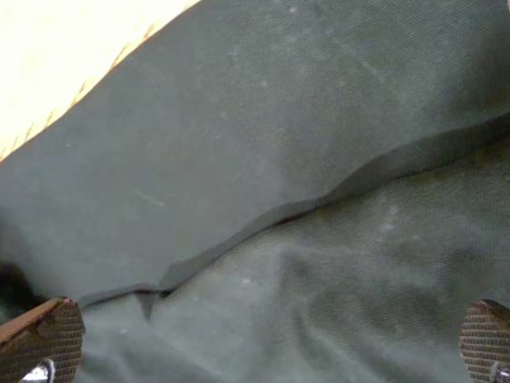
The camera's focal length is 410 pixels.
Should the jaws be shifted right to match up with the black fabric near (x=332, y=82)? Yes
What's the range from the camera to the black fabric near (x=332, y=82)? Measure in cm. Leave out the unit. 15.7
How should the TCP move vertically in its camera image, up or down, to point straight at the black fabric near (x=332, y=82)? up
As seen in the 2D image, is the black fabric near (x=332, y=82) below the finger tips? No
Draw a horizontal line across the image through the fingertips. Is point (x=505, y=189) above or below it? Above
